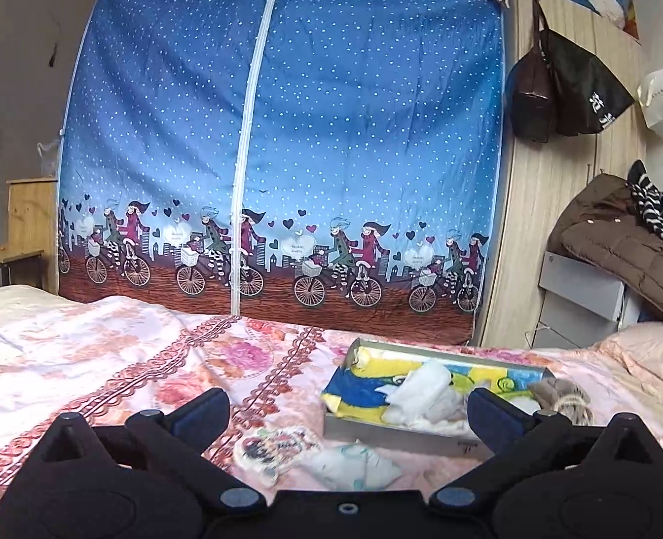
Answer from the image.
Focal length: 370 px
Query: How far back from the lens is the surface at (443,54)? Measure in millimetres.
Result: 1103 mm.
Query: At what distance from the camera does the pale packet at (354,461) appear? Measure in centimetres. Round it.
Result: 33 cm.
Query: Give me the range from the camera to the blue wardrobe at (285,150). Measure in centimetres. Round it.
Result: 114 cm.
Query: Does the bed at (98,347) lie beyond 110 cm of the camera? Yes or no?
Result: No.
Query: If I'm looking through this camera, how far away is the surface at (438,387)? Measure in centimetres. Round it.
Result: 45 cm.
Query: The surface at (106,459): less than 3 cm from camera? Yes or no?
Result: No.
